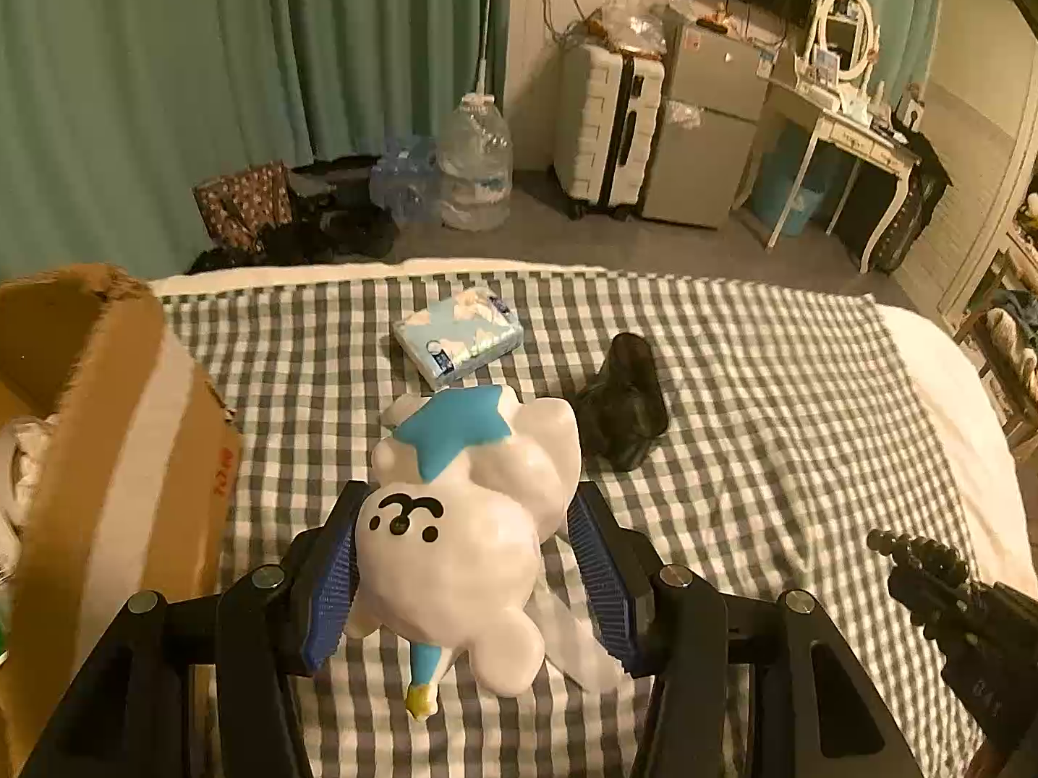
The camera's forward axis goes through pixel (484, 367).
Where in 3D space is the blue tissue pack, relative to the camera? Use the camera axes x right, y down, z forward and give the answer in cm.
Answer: (-0.7, -2.7, 28.0)
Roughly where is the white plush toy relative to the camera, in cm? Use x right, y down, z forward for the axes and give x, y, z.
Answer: (-0.1, 2.8, 8.5)
